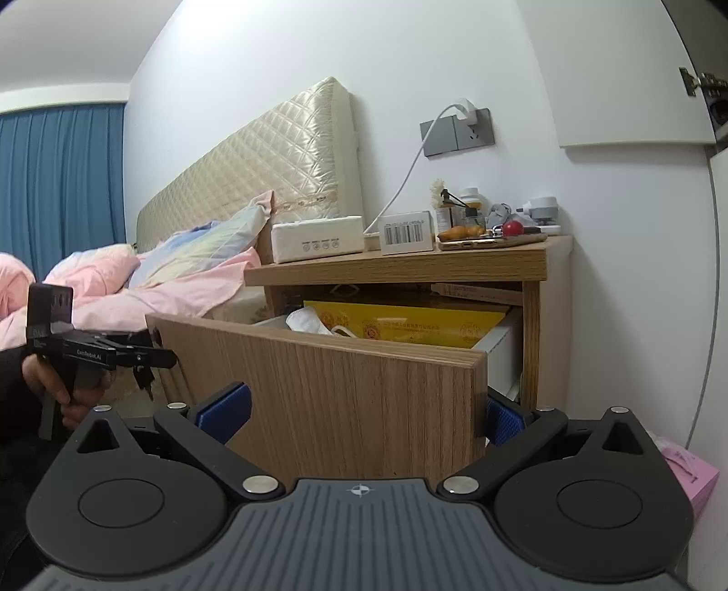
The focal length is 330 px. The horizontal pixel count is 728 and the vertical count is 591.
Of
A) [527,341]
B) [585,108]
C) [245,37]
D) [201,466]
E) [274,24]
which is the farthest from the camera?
[245,37]

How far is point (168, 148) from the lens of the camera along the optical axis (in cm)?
161.4

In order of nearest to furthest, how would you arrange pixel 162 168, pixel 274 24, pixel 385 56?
pixel 385 56 < pixel 274 24 < pixel 162 168

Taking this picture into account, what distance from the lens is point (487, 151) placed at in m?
0.629

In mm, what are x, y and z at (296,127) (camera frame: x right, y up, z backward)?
(-163, 464, -797)

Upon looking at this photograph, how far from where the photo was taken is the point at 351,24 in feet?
2.408

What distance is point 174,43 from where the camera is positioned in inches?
56.92

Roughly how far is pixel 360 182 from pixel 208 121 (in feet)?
3.099

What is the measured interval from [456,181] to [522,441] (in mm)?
712

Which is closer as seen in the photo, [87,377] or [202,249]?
[87,377]

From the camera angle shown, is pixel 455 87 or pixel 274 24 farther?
pixel 274 24

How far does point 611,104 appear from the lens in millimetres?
416

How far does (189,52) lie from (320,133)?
4.575 feet

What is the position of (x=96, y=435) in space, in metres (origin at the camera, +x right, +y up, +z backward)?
(-0.070, -0.035, -0.066)

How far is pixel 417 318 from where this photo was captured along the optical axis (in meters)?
0.340

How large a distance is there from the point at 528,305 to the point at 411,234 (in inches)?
5.08

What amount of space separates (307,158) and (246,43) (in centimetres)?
79.2

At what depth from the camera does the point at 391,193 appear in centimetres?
80.2

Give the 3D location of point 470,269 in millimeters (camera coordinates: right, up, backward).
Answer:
(91, 29, -267)

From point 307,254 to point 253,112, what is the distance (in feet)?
2.954

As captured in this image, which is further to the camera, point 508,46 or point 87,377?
point 508,46

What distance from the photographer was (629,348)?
51.8 cm

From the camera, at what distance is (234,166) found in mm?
977
